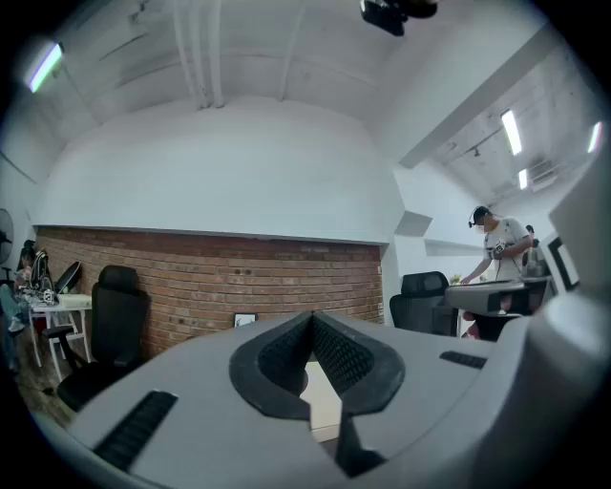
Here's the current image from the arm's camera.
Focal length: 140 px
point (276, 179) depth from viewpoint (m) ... 0.94
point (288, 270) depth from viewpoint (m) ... 0.95
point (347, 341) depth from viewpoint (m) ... 0.07
